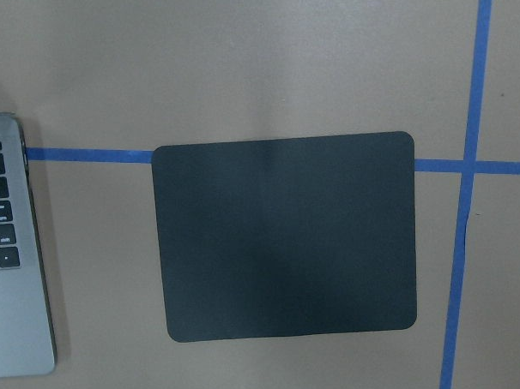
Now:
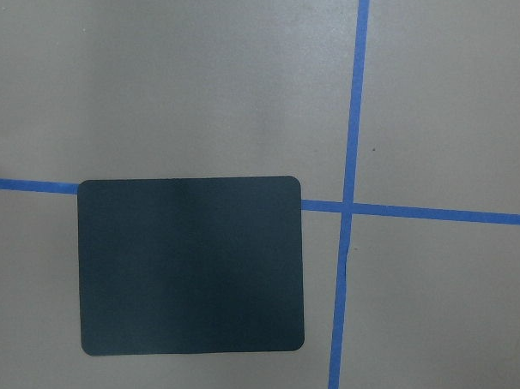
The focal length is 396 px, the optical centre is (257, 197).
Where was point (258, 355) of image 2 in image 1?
[364, 335]
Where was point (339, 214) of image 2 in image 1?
[459, 175]
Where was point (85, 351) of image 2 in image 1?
[172, 338]
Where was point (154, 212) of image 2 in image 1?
[241, 180]
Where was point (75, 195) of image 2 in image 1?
[148, 164]
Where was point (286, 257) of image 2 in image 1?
[396, 227]
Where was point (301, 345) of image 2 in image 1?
[412, 323]
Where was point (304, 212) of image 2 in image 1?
[417, 173]
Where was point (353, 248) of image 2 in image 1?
[474, 214]
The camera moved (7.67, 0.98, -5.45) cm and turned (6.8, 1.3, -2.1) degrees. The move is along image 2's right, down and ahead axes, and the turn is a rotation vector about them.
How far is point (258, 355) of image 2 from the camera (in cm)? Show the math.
In image 1: (364, 335)
Lens distortion: small
Corrected for the turn = (364, 335) rotated by (-6.8, -1.3, 2.1) degrees = (353, 393)
Shift in x = 353 - 258 = 95 px
Pixels from centre = 353 - 257 = 96 px
Depth = (focal length × move right - pixels from centre × move ahead) / shift = (396 × 7.67 - 96 × (-5.45)) / 95 = (3037.32 - (-523.2)) / 95 = 3560.52 / 95 = 37.5 cm
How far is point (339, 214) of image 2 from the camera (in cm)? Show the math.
In image 1: (459, 175)
Lens distortion: small
Corrected for the turn = (459, 175) rotated by (-6.8, -1.3, 2.1) degrees = (448, 229)
Shift in x = 448 - 339 = 109 px
Pixels from centre = 448 - 257 = 191 px
Depth = (focal length × move right - pixels from centre × move ahead) / shift = (396 × 7.67 - 191 × (-5.45)) / 109 = (3037.32 - (-1040.95)) / 109 = 4078.27 / 109 = 37.4 cm
